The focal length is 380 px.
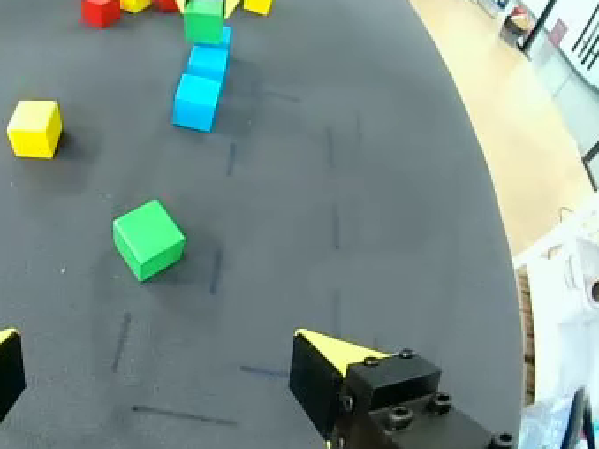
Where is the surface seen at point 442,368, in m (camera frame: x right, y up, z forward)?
(0.117, -0.106, 0.256)

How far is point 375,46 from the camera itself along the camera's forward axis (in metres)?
0.447

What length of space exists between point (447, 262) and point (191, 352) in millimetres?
221

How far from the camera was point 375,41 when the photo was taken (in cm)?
45.6

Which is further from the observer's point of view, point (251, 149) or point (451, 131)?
point (451, 131)

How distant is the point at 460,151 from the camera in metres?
0.395

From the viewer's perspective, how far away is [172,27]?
334mm

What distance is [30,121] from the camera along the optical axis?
0.192m

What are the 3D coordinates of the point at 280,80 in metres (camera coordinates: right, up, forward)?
(-0.013, 0.136, 0.339)

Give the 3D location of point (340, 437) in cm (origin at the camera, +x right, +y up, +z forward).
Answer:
(1.4, -5.0, 8.0)

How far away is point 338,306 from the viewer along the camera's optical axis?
0.247 metres

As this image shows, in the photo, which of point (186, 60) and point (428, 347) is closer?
point (428, 347)

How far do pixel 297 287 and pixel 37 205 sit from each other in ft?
0.590

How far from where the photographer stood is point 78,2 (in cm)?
31.5

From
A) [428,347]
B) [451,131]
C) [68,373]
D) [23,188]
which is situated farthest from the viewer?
[451,131]

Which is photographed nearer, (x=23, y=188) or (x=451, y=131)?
(x=23, y=188)

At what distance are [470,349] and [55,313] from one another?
304mm

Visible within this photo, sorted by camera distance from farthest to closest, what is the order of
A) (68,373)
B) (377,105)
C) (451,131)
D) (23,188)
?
1. (451,131)
2. (377,105)
3. (23,188)
4. (68,373)

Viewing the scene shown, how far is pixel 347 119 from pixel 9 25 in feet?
1.208

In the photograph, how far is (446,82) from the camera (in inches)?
18.55

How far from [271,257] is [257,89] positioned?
163 millimetres

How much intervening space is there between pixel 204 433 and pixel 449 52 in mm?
2889

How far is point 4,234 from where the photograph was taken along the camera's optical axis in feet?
0.591
